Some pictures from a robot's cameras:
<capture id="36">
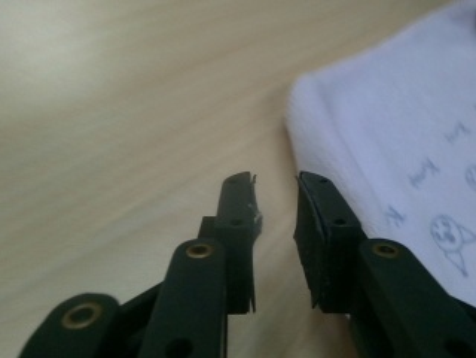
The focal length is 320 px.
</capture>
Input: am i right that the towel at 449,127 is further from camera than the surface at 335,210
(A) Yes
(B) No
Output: (A) Yes
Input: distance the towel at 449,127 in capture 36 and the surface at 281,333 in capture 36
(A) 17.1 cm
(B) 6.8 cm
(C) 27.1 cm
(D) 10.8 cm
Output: (A) 17.1 cm
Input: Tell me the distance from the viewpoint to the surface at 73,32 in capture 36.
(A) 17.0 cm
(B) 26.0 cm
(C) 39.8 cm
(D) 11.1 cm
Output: (A) 17.0 cm
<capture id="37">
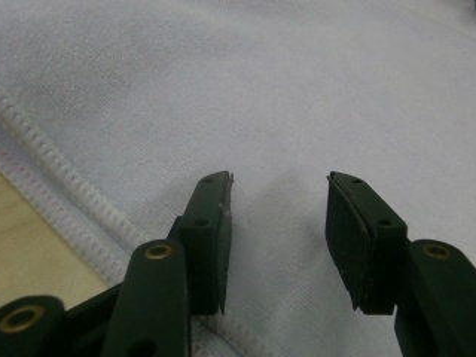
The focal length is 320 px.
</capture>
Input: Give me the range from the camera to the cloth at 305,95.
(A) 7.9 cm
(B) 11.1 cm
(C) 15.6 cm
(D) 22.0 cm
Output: (C) 15.6 cm
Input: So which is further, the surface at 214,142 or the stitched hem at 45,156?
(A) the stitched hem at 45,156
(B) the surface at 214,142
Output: (B) the surface at 214,142
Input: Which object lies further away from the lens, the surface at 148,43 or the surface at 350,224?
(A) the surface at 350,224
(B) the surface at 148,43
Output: (B) the surface at 148,43
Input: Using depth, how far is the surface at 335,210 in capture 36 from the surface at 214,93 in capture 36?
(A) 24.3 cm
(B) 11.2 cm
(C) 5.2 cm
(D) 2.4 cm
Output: (B) 11.2 cm
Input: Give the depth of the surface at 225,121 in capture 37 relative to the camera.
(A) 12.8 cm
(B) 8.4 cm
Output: (A) 12.8 cm
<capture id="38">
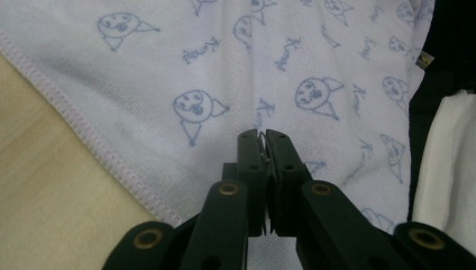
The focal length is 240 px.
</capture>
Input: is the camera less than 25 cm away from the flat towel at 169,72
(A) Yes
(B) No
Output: (A) Yes
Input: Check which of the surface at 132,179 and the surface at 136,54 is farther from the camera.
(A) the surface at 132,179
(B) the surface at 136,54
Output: (B) the surface at 136,54
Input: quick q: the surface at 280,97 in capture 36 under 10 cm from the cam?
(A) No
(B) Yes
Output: (A) No
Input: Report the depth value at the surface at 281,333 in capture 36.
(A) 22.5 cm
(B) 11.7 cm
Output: (B) 11.7 cm
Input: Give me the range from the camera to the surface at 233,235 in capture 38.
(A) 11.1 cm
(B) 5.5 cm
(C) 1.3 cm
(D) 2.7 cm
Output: (B) 5.5 cm
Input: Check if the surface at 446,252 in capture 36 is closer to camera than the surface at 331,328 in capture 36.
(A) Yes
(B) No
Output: (B) No
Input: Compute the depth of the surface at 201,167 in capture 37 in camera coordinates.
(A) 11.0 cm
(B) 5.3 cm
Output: (A) 11.0 cm
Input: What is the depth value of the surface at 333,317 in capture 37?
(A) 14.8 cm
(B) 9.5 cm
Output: (B) 9.5 cm
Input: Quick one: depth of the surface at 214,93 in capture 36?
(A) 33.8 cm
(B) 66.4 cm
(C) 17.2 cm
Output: (C) 17.2 cm
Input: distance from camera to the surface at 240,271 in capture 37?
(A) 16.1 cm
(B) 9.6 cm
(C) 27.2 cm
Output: (B) 9.6 cm
